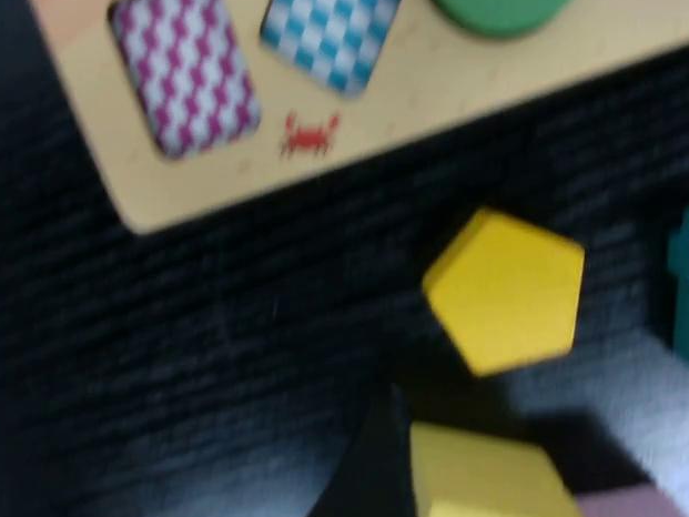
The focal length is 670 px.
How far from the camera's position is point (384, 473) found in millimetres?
82

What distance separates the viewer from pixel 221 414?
8.20 inches

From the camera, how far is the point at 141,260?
19.9 centimetres

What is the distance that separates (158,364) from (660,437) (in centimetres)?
15.8

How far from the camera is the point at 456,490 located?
0.559 ft

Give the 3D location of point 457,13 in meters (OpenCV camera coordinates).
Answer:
(0.029, -0.064, 0.178)

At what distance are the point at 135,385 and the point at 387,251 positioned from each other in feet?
0.284

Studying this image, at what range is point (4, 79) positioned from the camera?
190 millimetres

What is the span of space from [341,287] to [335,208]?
0.080ft

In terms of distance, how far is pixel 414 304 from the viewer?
0.671 feet

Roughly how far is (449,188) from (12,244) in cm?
12.8

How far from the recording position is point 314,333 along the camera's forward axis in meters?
0.206

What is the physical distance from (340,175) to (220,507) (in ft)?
0.362

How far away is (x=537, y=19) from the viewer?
178 millimetres

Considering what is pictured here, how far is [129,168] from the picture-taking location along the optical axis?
189mm

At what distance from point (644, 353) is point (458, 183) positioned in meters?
0.079

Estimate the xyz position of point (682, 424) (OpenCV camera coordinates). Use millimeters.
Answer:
(107, 52, 214)

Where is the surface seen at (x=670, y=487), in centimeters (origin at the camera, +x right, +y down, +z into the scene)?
(10.4, 7.3, 21.7)
